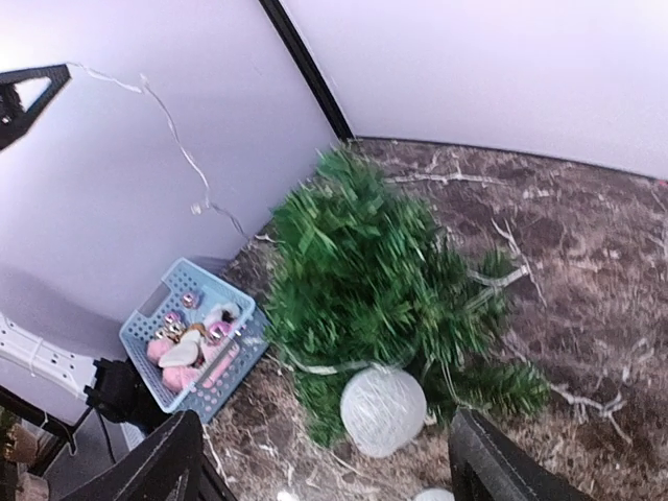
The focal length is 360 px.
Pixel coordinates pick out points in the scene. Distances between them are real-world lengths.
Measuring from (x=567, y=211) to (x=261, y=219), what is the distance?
0.64m

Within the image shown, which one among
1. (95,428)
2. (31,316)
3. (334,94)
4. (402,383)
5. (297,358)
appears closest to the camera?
(402,383)

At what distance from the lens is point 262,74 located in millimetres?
735

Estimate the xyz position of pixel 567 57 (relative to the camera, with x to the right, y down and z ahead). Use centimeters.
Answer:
(36.1, -28.7, 39.2)

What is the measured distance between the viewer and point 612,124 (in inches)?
16.20

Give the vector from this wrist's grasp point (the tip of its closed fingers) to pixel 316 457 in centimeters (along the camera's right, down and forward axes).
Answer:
(-0.9, 19.7, 28.9)

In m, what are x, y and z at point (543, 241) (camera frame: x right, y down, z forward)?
(0.303, -0.014, 0.432)

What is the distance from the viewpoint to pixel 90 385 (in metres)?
0.42

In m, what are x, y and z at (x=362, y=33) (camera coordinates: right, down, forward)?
(0.077, -0.437, 0.626)

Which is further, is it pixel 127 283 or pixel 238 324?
pixel 127 283

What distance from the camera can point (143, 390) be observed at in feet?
1.61

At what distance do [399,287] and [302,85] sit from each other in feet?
2.48

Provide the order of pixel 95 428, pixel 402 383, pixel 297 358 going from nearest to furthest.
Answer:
pixel 402 383
pixel 297 358
pixel 95 428

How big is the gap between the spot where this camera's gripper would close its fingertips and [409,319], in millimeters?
107

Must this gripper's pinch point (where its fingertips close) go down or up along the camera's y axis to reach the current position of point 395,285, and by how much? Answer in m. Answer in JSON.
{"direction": "up", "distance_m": 0.033}

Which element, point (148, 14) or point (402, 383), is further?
point (148, 14)

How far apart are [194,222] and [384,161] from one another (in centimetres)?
42.3

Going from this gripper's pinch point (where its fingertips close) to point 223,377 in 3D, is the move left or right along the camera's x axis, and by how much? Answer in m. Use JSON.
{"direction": "left", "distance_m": 0.145}

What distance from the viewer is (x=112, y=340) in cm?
65.5

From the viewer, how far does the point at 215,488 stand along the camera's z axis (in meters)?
0.40

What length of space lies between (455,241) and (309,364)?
0.37 m

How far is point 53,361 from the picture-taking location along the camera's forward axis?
399 millimetres

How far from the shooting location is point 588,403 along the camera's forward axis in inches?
10.93

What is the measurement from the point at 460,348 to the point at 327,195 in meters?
0.12

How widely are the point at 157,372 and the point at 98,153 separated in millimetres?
413

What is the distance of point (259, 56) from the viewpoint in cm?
71.7

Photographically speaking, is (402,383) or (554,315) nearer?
(402,383)
